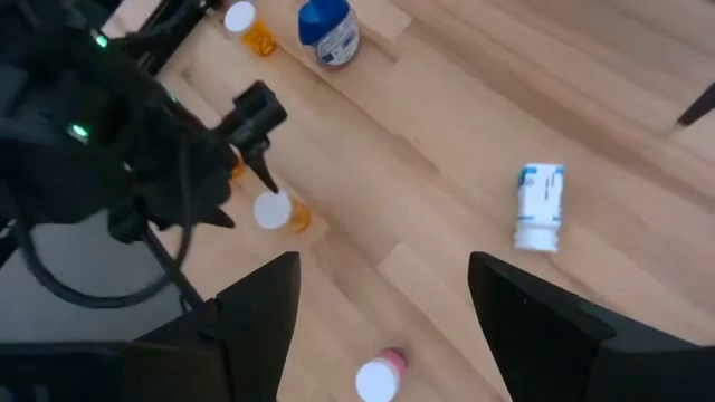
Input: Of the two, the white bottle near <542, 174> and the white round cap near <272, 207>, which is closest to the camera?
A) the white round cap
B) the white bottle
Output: B
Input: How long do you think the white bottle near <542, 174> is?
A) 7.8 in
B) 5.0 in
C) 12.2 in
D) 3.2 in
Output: D
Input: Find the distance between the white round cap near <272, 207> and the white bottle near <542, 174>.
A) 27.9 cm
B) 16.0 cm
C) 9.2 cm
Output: A
